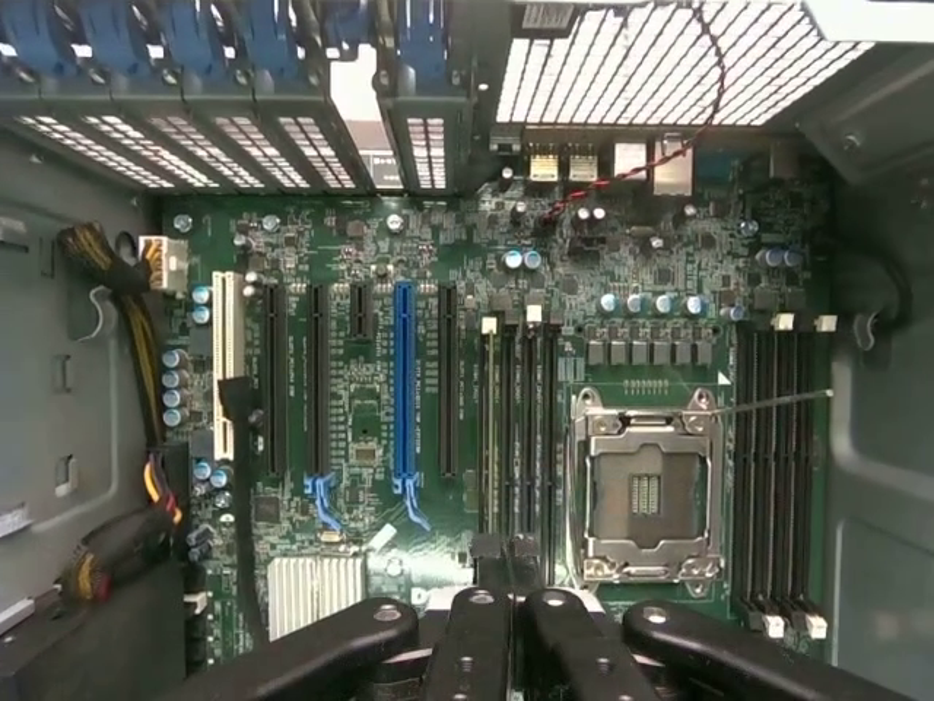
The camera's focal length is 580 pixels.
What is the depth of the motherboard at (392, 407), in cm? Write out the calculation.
Physical size ~ 28.3 cm
Edge pixels: (165, 412), (766, 399)
Apparent size = sqrt((766 - 165)**2 + (412 - 399)**2) = 601 px
Depth = focal length * physical size / apparent size = 580 * 28.3 / 601 = 27.3 cm
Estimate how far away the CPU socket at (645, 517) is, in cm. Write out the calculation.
Physical size ~ 8.3 cm
Edge pixels: (645, 409), (645, 581)
Apparent size = 581 - 409 = 172 px
Depth = focal length * physical size / apparent size = 580 * 8.3 / 172 = 28.0 cm
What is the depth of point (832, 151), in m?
0.221
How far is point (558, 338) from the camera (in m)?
0.267
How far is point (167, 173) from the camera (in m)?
0.235
